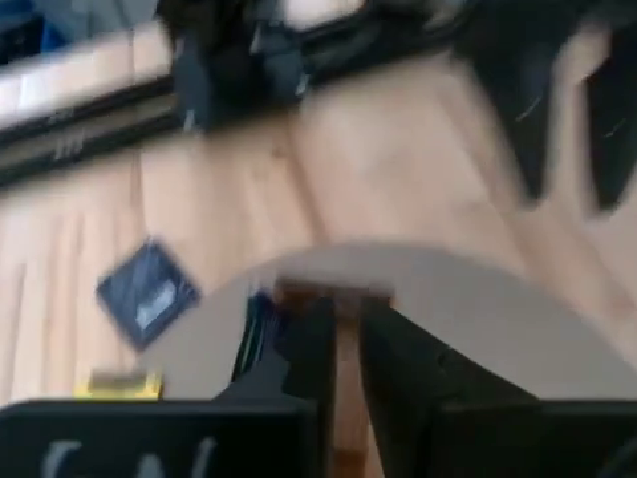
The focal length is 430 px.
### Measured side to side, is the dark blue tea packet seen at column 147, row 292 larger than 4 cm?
yes

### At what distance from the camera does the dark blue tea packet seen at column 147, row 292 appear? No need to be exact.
~33 cm

